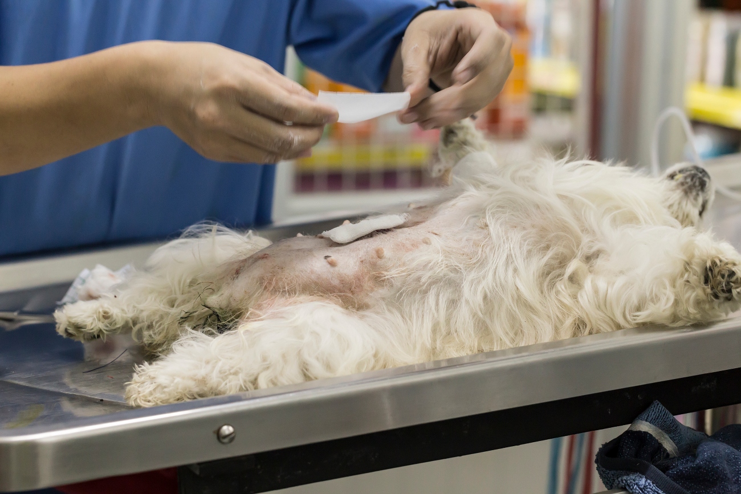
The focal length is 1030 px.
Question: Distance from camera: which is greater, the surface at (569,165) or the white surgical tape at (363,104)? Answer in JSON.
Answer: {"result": "surface at (569,165)"}

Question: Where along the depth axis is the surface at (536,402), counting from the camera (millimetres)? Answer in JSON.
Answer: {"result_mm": 791}

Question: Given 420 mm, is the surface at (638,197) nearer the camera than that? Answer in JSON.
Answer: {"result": false}

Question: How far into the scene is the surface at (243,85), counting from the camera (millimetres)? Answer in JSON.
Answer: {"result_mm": 805}

